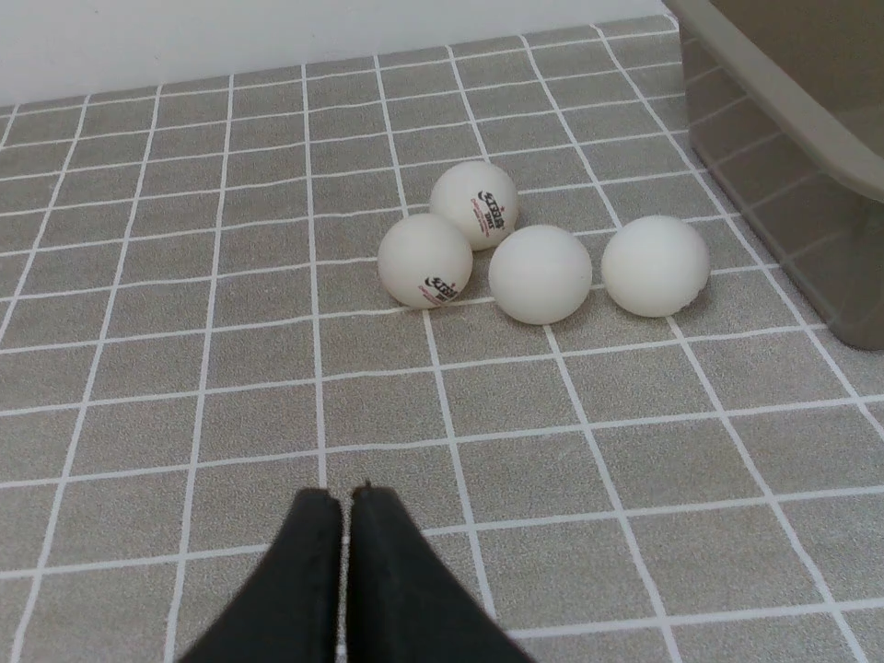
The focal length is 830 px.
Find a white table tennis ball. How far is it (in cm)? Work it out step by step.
Position in the image: (541, 265)
Edges: (504, 310), (576, 238)
Span in pixels = √((576 - 504)² + (310 - 238)²) = 102 px
Physical span ≈ 3.9 cm
Distance from the camera = focal length × physical span / span in pixels = 830 × 3.9 / 102 = 31.7 cm
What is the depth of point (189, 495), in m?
0.29
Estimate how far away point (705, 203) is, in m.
0.39
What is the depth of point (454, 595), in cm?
8.6
